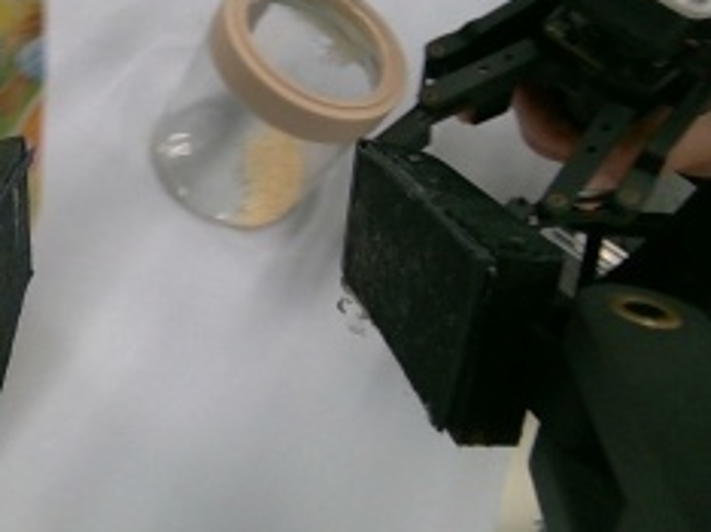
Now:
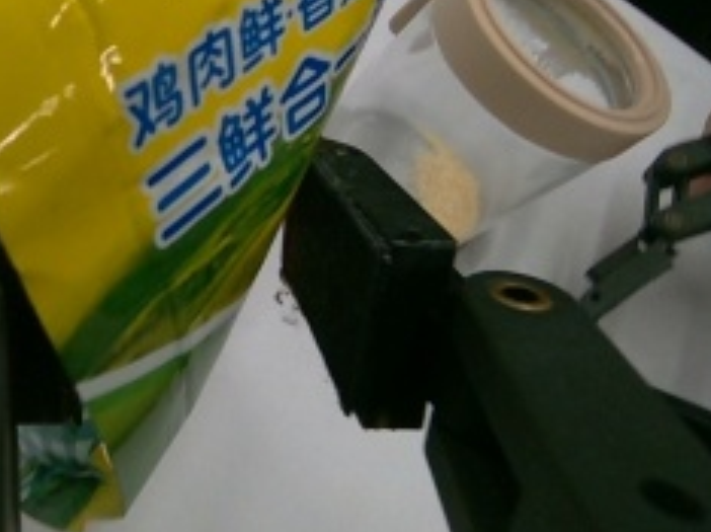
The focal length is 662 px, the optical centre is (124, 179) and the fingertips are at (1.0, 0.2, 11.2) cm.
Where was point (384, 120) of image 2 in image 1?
[225, 110]
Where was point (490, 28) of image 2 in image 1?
[245, 52]
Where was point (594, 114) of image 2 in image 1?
[337, 109]
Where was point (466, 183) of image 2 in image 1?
[291, 161]
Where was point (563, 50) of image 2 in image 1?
[341, 44]
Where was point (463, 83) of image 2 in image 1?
[239, 96]
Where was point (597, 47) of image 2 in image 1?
[360, 40]
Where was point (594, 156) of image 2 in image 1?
[349, 139]
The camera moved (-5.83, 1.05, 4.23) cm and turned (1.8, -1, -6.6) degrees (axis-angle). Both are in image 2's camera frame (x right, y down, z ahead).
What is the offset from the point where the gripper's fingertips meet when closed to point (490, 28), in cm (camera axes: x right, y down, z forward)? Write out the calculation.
Match in image 1: (245, 52)
Lens distortion: small
Without the rotation = (245, 52) rotated by (-1.8, 1, 6.6) degrees = (269, 88)
Disparity in x = 269 - 490 = -221 px
Pixels from centre = 269 - 124 = 145 px
Depth = (focal length * move right - pixels from centre * move ahead) / disparity = (662 * (-5.83) - 145 * 4.23) / (-221) = (-3859.46 - 613.35) / (-221) = -4472.81 / (-221) = 20.2 cm
Right of the camera ~ 11.3 cm
Down from the camera ~ -4.7 cm
From the fingertips = (right, down, depth) - fingertips = (11.3, -4.7, 20.2) - (1.0, 0.2, 11.2) = (10.3, -4.9, 9.0) cm
If I closed now, would that point be between the fingertips? no
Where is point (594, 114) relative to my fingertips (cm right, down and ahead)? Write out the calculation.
Match in image 1: (337, 109)
Lens distortion: small
Without the rotation = (337, 109) rotated by (-1.8, 1, 6.6) degrees = (355, 155)
Disparity in x = 355 - 594 = -239 px
Pixels from centre = 355 - 124 = 231 px
Depth = (focal length * move right - pixels from centre * move ahead) / disparity = (662 * (-5.83) - 231 * 4.23) / (-239) = (-3859.46 - 977.13) / (-239) = -4836.59 / (-239) = 20.2 cm
Right of the camera = (x - centre x) * depth / focal length = (594 - 124) * 20.2 / 662 = 14.3 cm
Down from the camera = (y - centre y) * depth / focal length = (114 - 179) * 20.2 / 662 = -2.0 cm
From the fingertips = (right, down, depth) - fingertips = (14.3, -2.0, 20.2) - (1.0, 0.2, 11.2) = (13.3, -2.2, 9.0) cm
If I closed now, would that point be between the fingertips? no
